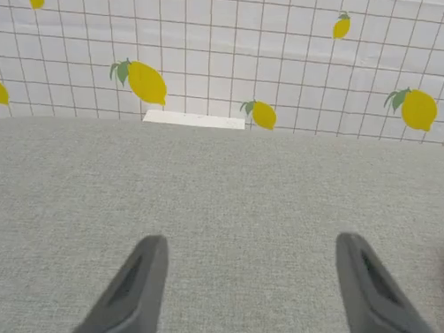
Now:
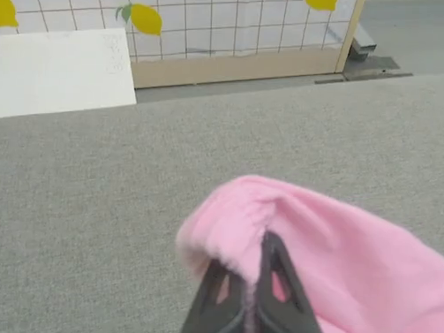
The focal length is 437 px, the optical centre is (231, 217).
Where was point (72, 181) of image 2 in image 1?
[189, 149]
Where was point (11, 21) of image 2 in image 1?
[161, 100]
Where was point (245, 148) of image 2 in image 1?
[328, 155]
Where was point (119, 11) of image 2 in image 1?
[244, 105]
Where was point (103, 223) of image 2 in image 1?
[206, 172]
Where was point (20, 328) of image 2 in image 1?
[128, 212]
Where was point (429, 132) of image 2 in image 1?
out of view
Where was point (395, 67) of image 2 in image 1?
out of view
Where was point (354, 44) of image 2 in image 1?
out of view
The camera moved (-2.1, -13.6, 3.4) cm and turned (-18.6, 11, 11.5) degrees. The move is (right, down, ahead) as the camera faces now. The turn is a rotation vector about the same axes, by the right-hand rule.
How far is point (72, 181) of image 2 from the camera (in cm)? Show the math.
In image 1: (189, 149)
Lens distortion: small
Corrected for the turn = (189, 149) rotated by (18.6, -11, -11.5) degrees = (61, 5)
Shift in y = 5 − 181 = -176 px
Pixels from centre = 5 − 217 = -212 px
Depth = (focal length × move down − pixels from centre × move ahead) ÷ shift = (437 × (-13.6) − (-212) × 3.4) ÷ (-176) = (-5943.2 − (-720.8)) ÷ (-176) = -5222.4 ÷ (-176) = 29.7 cm
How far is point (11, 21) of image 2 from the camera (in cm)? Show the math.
In image 1: (161, 100)
Lens distortion: small
Corrected for the turn = (161, 100) rotated by (18.6, -11, -11.5) degrees = (8, -55)
Shift in y = -55 − 21 = -76 px
Pixels from centre = -55 − 217 = -272 px
Depth = (focal length × move down − pixels from centre × move ahead) ÷ shift = (437 × (-13.6) − (-272) × 3.4) ÷ (-76) = (-5943.2 − (-924.8)) ÷ (-76) = -5018.4 ÷ (-76) = 66.0 cm
